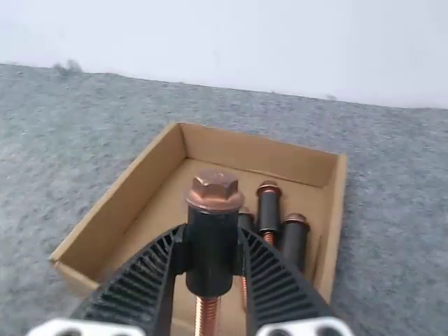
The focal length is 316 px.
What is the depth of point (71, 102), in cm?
41.5
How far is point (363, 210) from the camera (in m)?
0.256
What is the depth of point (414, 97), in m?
0.365
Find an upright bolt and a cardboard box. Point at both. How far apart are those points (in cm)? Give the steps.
Upright bolt: at (214, 192), depth ~ 10.8 cm
Cardboard box: at (120, 217), depth ~ 24.7 cm
Difference in the image plane ~ 8.3 cm
Depth difference = 24.7 - 10.8 = 13.9 cm
Distance = sqrt(difference in the image plane**2 + depth difference**2) = sqrt(8.3**2 + 13.9**2) = 16.2 cm
